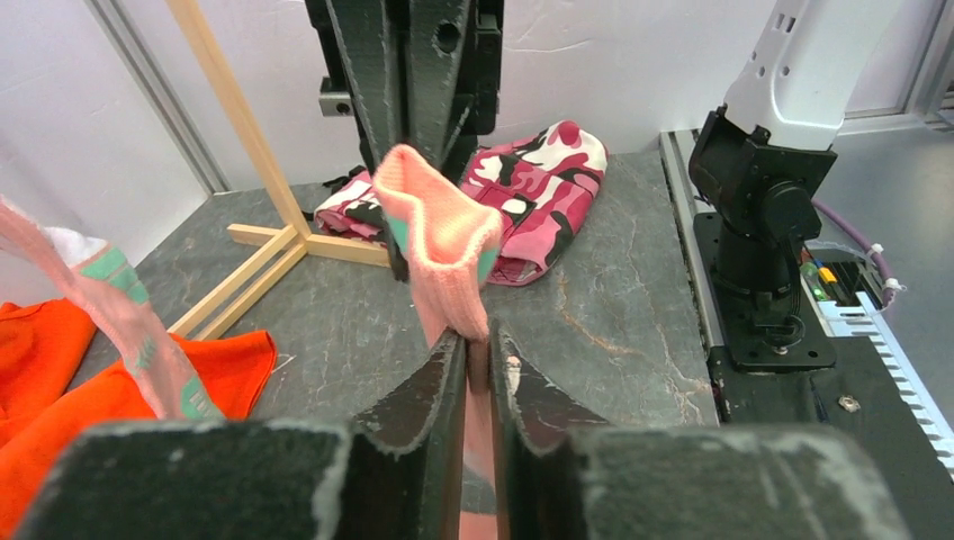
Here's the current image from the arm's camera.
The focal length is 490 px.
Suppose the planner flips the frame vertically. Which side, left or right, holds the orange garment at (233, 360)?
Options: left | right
left
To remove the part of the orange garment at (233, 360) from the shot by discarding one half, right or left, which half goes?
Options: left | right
left
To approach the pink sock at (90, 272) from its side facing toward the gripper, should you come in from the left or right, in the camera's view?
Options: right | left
right
